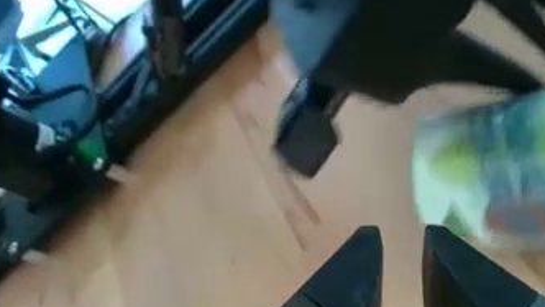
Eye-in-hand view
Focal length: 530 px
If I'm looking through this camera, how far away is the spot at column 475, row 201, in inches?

It's 7.8 in away.

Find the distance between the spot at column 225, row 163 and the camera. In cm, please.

Looks like 39.1 cm.

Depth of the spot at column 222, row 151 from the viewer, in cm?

About 39.9 cm from the camera.

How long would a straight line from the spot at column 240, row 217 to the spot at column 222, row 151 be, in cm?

They're about 6.2 cm apart.

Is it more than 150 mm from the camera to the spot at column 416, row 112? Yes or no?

yes

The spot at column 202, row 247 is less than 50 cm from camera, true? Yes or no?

yes

